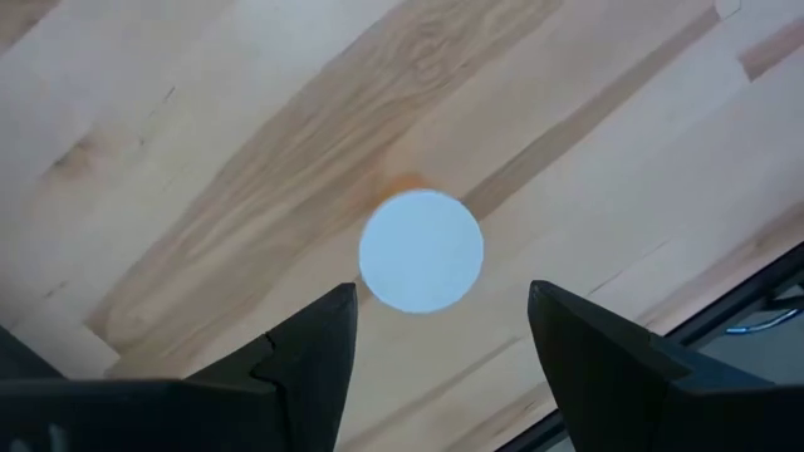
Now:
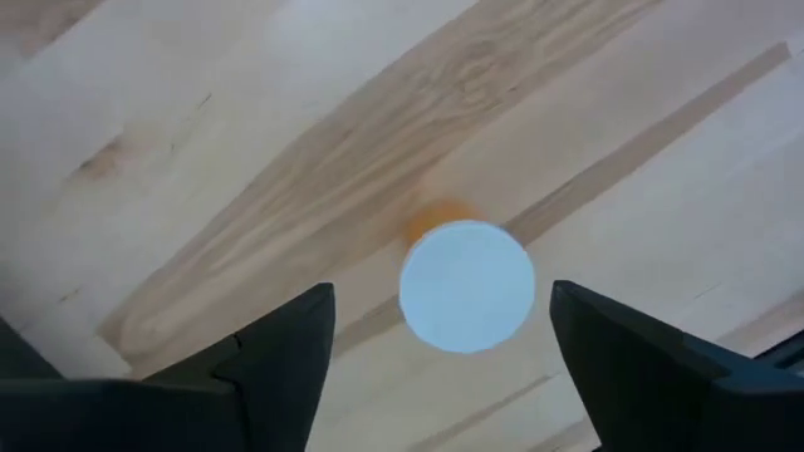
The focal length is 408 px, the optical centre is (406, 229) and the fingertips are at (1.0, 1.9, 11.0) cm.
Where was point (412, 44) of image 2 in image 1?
[365, 28]
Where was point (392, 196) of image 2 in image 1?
[357, 175]
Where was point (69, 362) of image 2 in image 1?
[60, 355]
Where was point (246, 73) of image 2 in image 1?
[207, 66]
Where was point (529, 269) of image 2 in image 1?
[475, 233]
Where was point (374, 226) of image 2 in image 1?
[343, 204]
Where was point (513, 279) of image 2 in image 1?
[461, 242]
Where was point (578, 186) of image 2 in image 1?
[531, 155]
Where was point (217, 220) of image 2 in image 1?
[191, 209]
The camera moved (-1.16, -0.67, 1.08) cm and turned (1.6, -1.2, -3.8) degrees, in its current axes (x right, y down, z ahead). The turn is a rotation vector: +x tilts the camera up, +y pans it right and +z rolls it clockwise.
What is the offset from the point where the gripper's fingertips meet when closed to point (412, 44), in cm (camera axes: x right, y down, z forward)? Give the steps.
Match in image 1: (365, 28)
Lens distortion: small
Without the rotation = (365, 28) rotated by (-1.6, 1.2, 3.8) degrees = (387, 40)
Shift in x = 387 - 412 = -25 px
Pixels from centre = 387 - 406 = -19 px
Depth = (focal length · move right - pixels from centre · move ahead) / shift = (408 · (-1.16) - (-19) · 1.08) / (-25) = (-473.28 - (-20.52)) / (-25) = -452.76 / (-25) = 18.1 cm
Right of the camera = (x - centre x) · depth / focal length = (412 - 406) · 18.1 / 408 = 0.3 cm
Down from the camera = (y - centre y) · depth / focal length = (44 - 229) · 18.1 / 408 = -8.2 cm
From the fingertips = (right, down, depth) - fingertips = (0.3, -8.2, 18.1) - (1.0, 1.9, 11.0) = (-0.7, -10.1, 7.1) cm
Between the fingers? no
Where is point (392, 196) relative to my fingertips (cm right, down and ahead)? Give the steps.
Match in image 1: (357, 175)
Lens distortion: small
Without the rotation = (357, 175) rotated by (-1.6, 1.2, 3.8) degrees = (369, 184)
Shift in x = 369 - 392 = -23 px
Pixels from centre = 369 - 406 = -37 px
Depth = (focal length · move right - pixels from centre · move ahead) / shift = (408 · (-1.16) - (-37) · 1.08) / (-23) = (-473.28 - (-39.96)) / (-23) = -433.32 / (-23) = 18.8 cm
Right of the camera = (x - centre x) · depth / focal length = (392 - 406) · 18.8 / 408 = -0.6 cm
Down from the camera = (y - centre y) · depth / focal length = (196 - 229) · 18.8 / 408 = -1.5 cm
From the fingertips = (right, down, depth) - fingertips = (-0.6, -1.5, 18.8) - (1.0, 1.9, 11.0) = (-1.6, -3.4, 7.8) cm
Between the fingers? no
